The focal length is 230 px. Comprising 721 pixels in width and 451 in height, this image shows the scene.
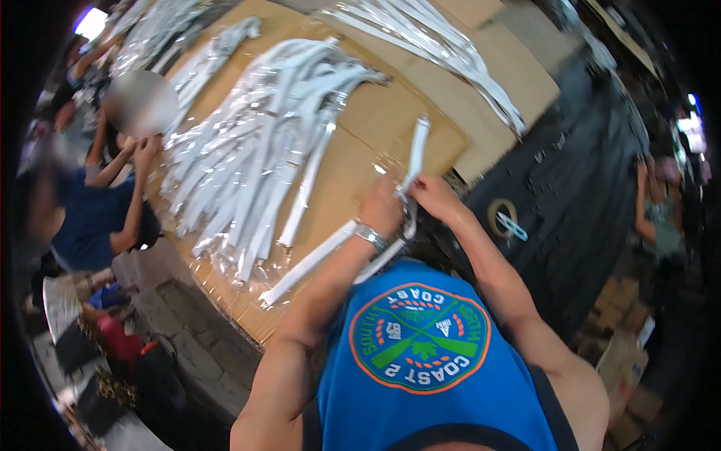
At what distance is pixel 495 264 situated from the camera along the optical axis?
1.109ft

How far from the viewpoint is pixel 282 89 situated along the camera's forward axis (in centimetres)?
36.6

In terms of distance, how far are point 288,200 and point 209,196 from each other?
0.208 meters

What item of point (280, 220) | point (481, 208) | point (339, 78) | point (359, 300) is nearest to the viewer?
point (359, 300)

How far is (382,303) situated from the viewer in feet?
1.098

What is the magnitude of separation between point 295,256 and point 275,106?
334mm

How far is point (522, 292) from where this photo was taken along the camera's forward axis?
31.1 cm

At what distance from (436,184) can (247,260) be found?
1.506ft

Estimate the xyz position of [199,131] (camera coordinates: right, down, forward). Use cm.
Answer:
(-42.9, -27.1, 43.7)

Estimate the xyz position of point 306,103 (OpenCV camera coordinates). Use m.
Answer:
(-0.118, -0.268, 0.400)

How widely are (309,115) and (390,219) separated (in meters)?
0.266

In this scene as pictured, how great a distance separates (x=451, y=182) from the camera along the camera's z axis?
0.528 metres

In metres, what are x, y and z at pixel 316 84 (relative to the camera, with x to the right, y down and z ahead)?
(-0.101, -0.315, 0.397)

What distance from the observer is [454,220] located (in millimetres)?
372

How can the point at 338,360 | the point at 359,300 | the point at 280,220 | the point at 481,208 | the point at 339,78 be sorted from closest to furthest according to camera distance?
the point at 338,360
the point at 359,300
the point at 339,78
the point at 280,220
the point at 481,208

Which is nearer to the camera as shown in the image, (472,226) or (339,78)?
(472,226)

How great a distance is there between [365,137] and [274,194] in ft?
0.793

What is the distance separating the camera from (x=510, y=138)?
48.9 cm

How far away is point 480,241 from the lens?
352 mm

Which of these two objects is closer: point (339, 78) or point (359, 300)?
point (359, 300)

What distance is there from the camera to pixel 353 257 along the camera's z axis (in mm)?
374

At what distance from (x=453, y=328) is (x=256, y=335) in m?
0.525

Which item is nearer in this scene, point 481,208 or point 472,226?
point 472,226
